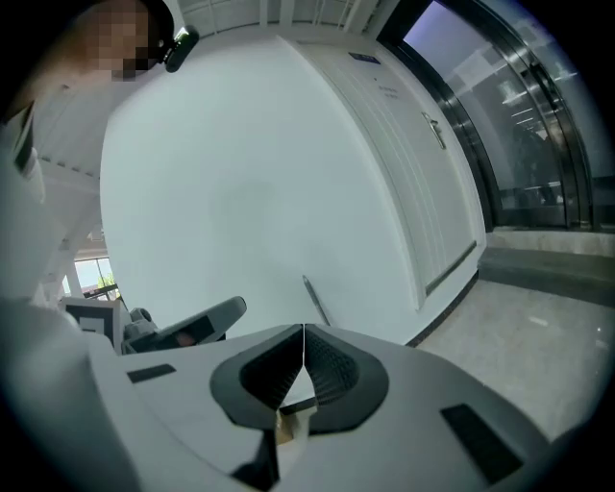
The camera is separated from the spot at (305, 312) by 22.5 in.
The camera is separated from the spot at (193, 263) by 19.1 in.
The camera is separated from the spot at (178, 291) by 18.7 in.
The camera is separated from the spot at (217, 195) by 19.4 in.
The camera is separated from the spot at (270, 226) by 21.1 in.
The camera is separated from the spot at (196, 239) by 19.0 in.
